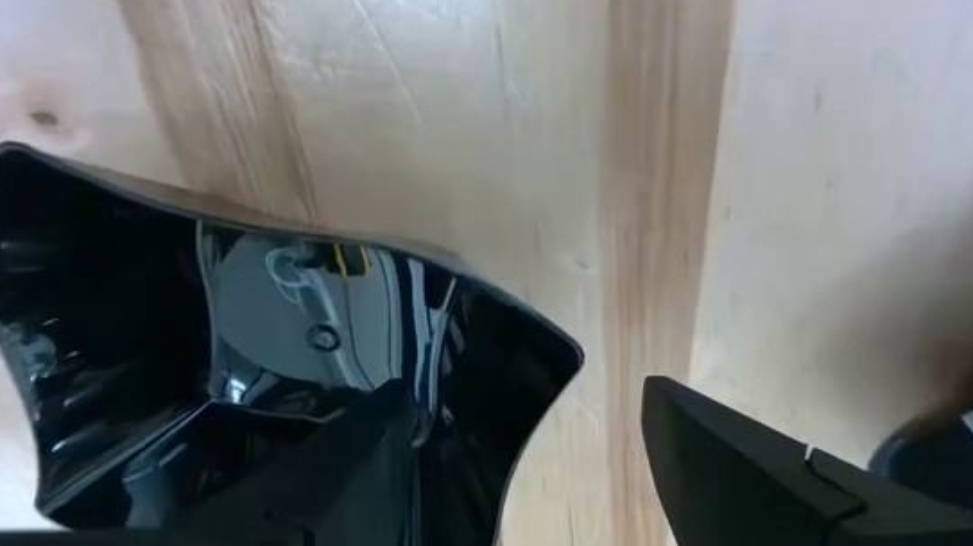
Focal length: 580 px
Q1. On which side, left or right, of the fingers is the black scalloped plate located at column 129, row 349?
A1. left

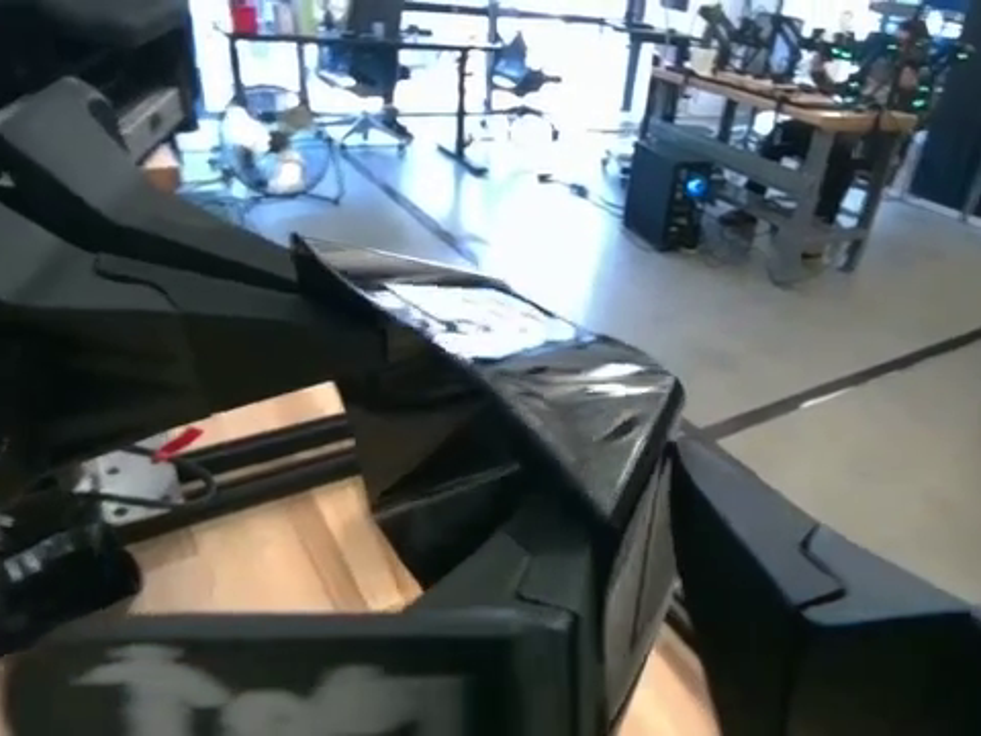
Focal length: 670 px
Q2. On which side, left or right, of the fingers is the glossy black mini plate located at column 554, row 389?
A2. left

